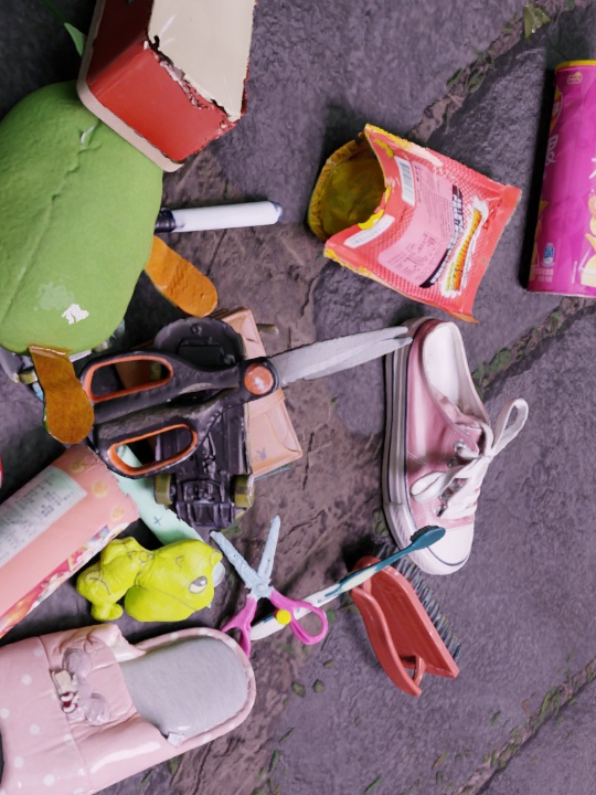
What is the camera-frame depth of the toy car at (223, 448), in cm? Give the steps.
Edge pixels: (194, 319), (204, 532)
Real size across the view ≈ 14.9 cm
Size in the image = √((204 − 194)² + (532 − 319)²) = 213 px
Focal length ≈ 1010 px
Depth = focal length × real size ÷ size in the image = 1010 × 14.9 ÷ 213 = 70.7 cm
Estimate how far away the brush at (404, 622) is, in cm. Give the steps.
Edge pixels: (359, 584), (420, 695)
Real size across the view ≈ 11.3 cm
Size in the image = √((420 − 359)² + (695 − 584)²) = 127 px
Depth = focal length × real size ÷ size in the image = 1010 × 11.3 ÷ 127 = 89.9 cm
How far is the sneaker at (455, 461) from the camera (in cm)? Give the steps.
Edge pixels: (451, 321), (446, 575)
Real size across the view ≈ 22.2 cm
Size in the image = √((451 − 446)² + (575 − 321)²) = 254 px
Depth = focal length × real size ÷ size in the image = 1010 × 22.2 ÷ 254 = 88.3 cm
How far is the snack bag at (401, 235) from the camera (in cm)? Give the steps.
Edge pixels: (317, 179), (493, 253)
Real size across the view ≈ 16.0 cm
Size in the image = √((493 − 317)² + (253 − 179)²) = 191 px
Depth = focal length × real size ÷ size in the image = 1010 × 16.0 ÷ 191 = 84.6 cm
